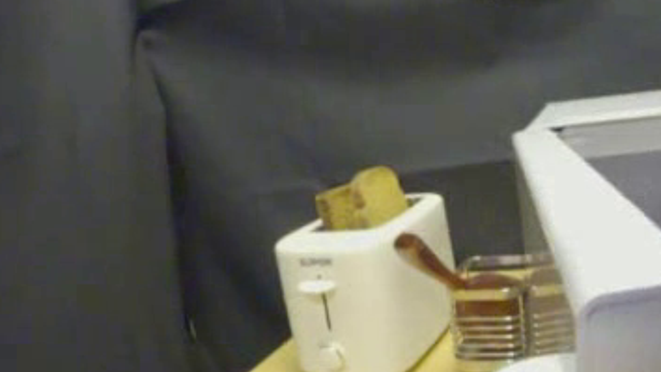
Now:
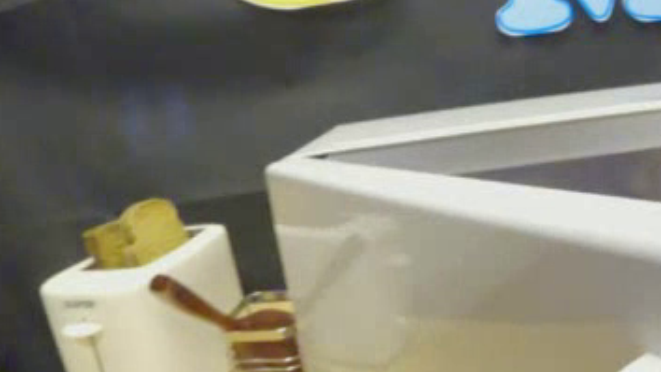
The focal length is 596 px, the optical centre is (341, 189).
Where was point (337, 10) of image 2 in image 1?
out of view
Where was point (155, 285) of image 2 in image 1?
[400, 242]
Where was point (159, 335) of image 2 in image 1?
[391, 292]
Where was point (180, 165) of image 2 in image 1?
[388, 139]
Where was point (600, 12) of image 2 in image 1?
out of view
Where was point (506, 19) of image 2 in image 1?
out of view
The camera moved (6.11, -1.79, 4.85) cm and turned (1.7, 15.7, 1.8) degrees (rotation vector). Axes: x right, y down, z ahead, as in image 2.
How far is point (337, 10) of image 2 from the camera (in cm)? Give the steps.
Match in image 1: out of view, so can't triangulate
Depth ≈ 82.9 cm
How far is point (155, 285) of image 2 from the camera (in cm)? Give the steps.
Match in image 1: (400, 242)
Lens distortion: too large to triangulate
Depth ≈ 44.5 cm
